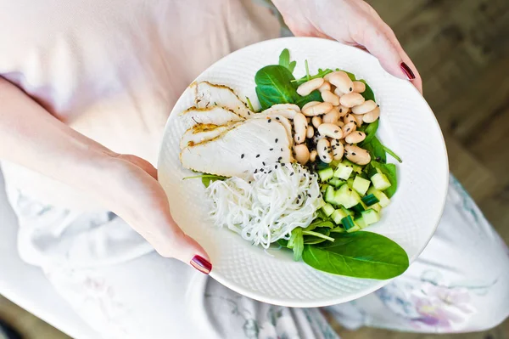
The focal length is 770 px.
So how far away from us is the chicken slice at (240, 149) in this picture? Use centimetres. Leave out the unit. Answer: 72.6
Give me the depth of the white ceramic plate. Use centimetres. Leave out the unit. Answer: 71.5
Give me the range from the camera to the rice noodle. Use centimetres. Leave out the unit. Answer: 71.0
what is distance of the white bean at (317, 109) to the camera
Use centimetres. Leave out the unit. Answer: 72.5
